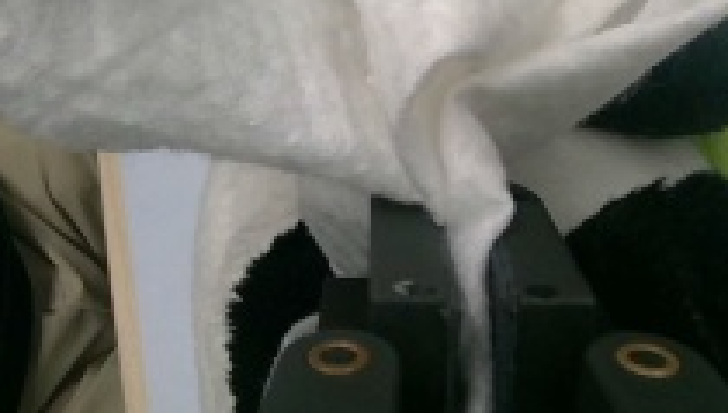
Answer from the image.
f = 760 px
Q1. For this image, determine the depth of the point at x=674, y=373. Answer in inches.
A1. Close to 2.6 inches.

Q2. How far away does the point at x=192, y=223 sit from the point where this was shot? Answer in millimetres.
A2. It's roughly 259 millimetres from the lens.

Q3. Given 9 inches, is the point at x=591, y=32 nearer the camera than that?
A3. Yes.

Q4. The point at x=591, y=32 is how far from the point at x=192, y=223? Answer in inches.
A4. Just about 7.4 inches.

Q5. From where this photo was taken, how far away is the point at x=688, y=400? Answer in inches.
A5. The depth is 2.5 inches.

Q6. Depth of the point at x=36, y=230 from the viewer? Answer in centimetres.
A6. About 38.5 centimetres from the camera.

